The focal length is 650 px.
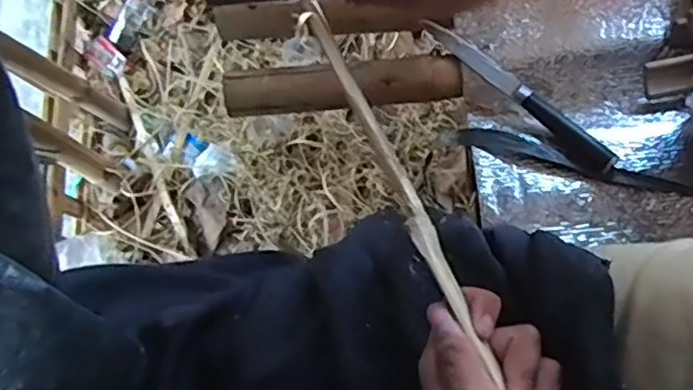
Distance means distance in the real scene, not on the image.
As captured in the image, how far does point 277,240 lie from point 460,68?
1.900 ft

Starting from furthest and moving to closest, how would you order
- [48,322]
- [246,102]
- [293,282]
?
[246,102], [293,282], [48,322]

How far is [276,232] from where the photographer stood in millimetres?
1108

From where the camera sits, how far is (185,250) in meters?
1.112

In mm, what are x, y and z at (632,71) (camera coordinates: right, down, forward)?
(272, -118, 594)

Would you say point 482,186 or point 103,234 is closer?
point 482,186

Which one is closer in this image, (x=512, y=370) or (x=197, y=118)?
(x=512, y=370)

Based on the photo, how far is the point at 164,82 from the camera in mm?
1192

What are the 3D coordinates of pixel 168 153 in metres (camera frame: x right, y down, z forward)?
(-0.310, -0.074, 1.180)

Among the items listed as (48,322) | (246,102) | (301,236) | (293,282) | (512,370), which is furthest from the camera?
(301,236)

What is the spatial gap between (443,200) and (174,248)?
0.455 meters

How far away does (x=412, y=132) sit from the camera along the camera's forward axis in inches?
43.83

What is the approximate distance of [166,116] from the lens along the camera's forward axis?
119.2 cm

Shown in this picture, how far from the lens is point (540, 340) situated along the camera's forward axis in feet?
1.243

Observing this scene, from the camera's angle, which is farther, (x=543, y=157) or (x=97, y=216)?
(x=97, y=216)

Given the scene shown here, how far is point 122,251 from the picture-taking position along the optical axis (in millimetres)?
1109

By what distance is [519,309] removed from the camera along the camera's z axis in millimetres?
405

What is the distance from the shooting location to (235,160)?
3.678 feet

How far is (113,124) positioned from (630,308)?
104.3cm

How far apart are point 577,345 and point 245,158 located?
0.813 metres

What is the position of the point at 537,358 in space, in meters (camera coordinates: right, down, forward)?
(0.112, 0.096, 0.372)

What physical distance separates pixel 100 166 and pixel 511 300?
32.14 inches

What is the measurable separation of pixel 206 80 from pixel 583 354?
2.977 ft
